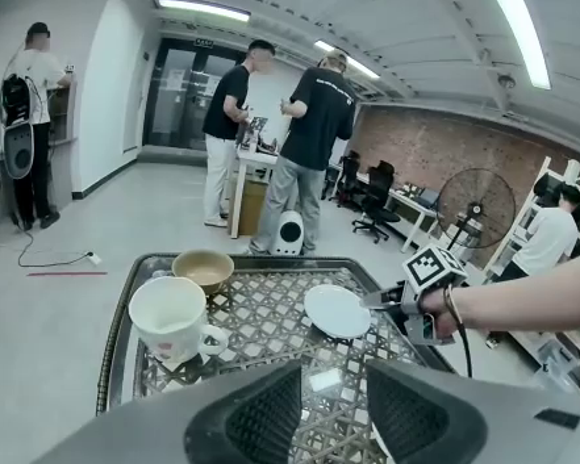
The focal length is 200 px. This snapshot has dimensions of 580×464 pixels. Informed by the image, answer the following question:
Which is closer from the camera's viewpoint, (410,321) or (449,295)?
(449,295)

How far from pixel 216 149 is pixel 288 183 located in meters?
0.805

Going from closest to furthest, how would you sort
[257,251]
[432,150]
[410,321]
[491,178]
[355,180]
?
[410,321] < [257,251] < [491,178] < [432,150] < [355,180]

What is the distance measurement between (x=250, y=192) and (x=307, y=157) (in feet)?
2.211

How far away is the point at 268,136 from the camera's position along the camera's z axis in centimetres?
472.0

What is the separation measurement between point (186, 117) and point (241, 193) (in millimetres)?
3965

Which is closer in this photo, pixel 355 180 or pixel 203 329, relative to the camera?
pixel 203 329

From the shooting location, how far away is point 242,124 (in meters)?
1.747

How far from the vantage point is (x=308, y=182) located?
1521 millimetres

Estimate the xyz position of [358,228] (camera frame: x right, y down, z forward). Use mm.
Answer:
(1081, -80, 3048)

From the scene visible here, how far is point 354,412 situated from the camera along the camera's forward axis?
0.717ft

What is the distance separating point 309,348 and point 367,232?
3.190m

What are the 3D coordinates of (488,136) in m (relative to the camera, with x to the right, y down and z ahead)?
(2.957, -1.678, 2.068)

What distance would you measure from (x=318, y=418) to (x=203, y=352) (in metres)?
0.194

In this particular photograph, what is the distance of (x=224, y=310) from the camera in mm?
366

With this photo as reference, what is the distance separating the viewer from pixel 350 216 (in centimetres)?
381.7

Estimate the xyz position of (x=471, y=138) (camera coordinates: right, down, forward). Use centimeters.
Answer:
(283.6, -168.6, 233.3)

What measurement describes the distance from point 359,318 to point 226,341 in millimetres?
285

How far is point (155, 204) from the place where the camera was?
91.24 inches

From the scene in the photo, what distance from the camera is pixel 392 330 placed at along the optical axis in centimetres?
39.1

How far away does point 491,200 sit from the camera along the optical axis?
79.83 inches

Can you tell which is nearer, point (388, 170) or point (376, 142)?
point (388, 170)

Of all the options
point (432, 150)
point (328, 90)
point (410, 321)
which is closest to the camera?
point (410, 321)
